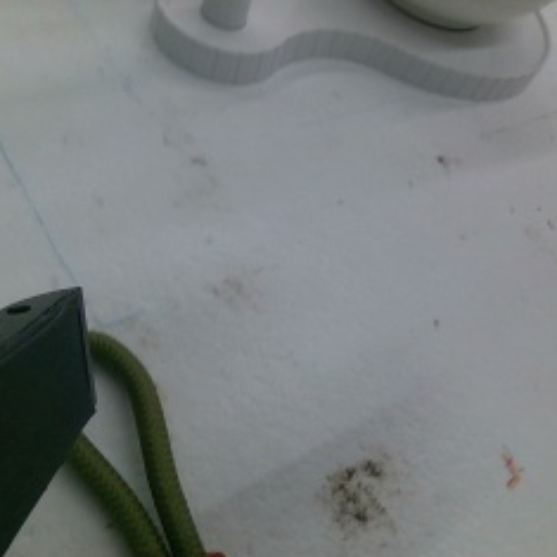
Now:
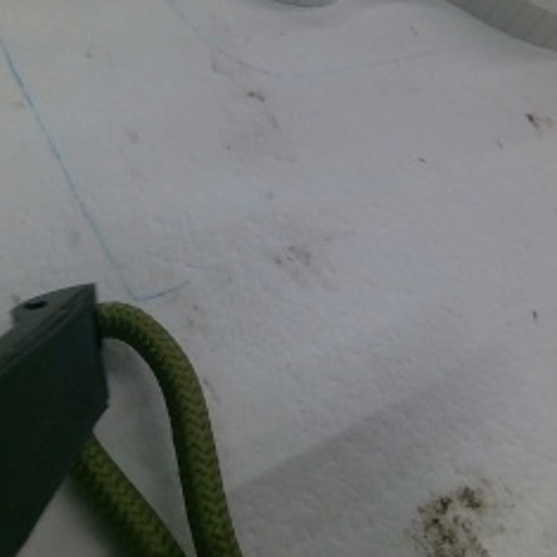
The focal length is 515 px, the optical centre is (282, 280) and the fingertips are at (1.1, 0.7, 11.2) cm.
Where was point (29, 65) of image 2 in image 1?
[18, 153]
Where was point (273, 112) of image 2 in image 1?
[213, 173]
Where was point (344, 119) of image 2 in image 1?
[274, 174]
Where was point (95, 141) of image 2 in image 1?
[70, 208]
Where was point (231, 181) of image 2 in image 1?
[177, 231]
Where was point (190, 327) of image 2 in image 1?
[144, 345]
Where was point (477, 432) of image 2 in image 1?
[382, 418]
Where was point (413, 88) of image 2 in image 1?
[335, 144]
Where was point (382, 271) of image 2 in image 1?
[303, 294]
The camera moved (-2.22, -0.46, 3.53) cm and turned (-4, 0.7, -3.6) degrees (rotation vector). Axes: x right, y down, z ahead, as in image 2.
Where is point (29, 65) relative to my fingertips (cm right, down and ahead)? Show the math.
Match in image 1: (18, 153)
Lens distortion: small
Corrected for the turn = (18, 153) rotated by (4, -0.7, 3.6) degrees = (14, 96)
Disparity in y = 96 - 65 = 31 px
Pixels from centre = 96 - 280 = -184 px
Depth = (focal length * move down - pixels from centre * move ahead) / disparity = (515 * (-0.46) - (-184) * 3.53) / 31 = (-236.9 - (-649.52)) / 31 = 412.62 / 31 = 13.3 cm
Right of the camera = (x - centre x) * depth / focal length = (29 - 282) * 13.3 / 515 = -6.5 cm
Down from the camera = (y - centre y) * depth / focal length = (65 - 280) * 13.3 / 515 = -5.6 cm
From the fingertips = (right, down, depth) - fingertips = (-6.5, -5.6, 13.3) - (1.1, 0.7, 11.2) = (-7.6, -6.3, 2.1) cm
Between the fingers? no
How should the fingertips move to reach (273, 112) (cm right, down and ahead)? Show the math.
Match in image 1: (213, 173)
Lens distortion: small
Corrected for the turn = (213, 173) rotated by (4, -0.7, 3.6) degrees = (213, 130)
Disparity in x = 213 - 273 = -60 px
Pixels from centre = 213 - 282 = -69 px
Depth = (focal length * move right - pixels from centre * move ahead) / disparity = (515 * (-2.22) - (-69) * 3.53) / (-60) = (-1143.3 - (-243.57)) / (-60) = -899.73 / (-60) = 15.0 cm
Right of the camera = (x - centre x) * depth / focal length = (273 - 282) * 15.0 / 515 = -0.3 cm
Down from the camera = (y - centre y) * depth / focal length = (112 - 280) * 15.0 / 515 = -4.9 cm
From the fingertips = (right, down, depth) - fingertips = (-0.3, -4.9, 15.0) - (1.1, 0.7, 11.2) = (-1.4, -5.6, 3.8) cm
Between the fingers? no
